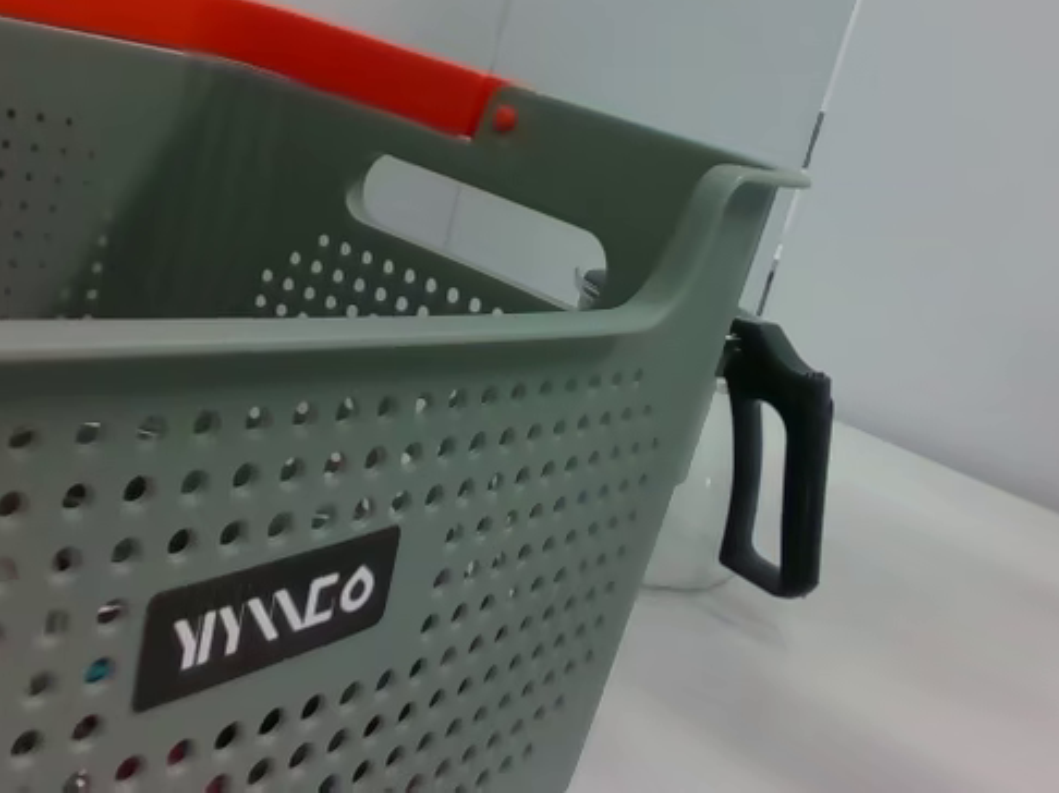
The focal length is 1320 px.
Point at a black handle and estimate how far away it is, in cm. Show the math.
Position in the image: (765, 369)
Opposite edges: (773, 593), (779, 327)
Size in pixels = sqrt((779 - 773)^2 + (593 - 327)^2) = 266 px
Actual size ≈ 10.9 cm
Distance = focal length * actual size / size in pixels = 1320 * 10.9 / 266 = 54.1 cm
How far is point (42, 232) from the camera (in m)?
0.46
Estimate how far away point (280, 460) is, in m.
0.23
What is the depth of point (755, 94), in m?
0.86
